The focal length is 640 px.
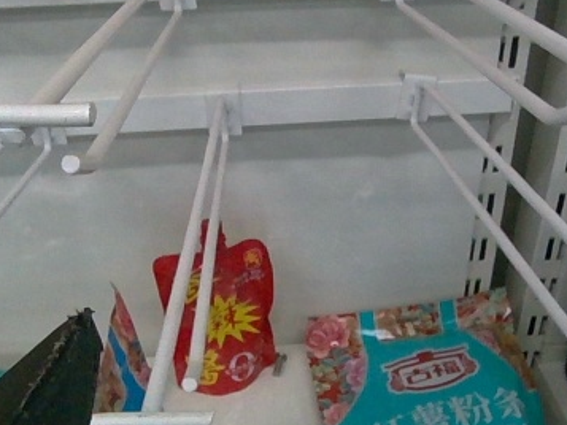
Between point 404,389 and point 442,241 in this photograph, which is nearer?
point 404,389

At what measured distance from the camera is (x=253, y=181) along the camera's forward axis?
54.5cm

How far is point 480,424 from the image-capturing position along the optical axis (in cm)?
48.4

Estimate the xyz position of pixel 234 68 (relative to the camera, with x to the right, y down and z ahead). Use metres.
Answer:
(-0.037, -0.109, 0.483)

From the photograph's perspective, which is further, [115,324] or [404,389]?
[404,389]

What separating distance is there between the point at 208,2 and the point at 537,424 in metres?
0.41

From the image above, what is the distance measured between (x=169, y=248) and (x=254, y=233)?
0.253ft

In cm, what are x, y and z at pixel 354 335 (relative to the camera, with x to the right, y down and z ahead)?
(6.9, 11.8, 61.4)

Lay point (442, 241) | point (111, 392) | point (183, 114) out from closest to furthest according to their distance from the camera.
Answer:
point (111, 392) < point (183, 114) < point (442, 241)

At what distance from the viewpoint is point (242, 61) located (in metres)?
0.48

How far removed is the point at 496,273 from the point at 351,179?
21.4 cm

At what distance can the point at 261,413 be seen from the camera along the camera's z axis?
22.53 inches

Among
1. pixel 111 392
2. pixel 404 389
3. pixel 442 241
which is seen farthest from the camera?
pixel 442 241

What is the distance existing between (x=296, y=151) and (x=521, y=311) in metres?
0.32

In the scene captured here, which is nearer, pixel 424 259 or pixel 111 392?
pixel 111 392

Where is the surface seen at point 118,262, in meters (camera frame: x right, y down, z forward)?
(-0.147, 0.045, 0.577)

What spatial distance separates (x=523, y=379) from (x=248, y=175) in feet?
0.95

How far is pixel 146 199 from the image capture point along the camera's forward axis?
545 mm

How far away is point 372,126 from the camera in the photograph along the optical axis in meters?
0.53

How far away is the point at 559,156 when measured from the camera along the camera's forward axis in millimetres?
566

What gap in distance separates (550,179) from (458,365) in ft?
0.63

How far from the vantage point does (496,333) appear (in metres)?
0.60

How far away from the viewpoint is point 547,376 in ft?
2.21
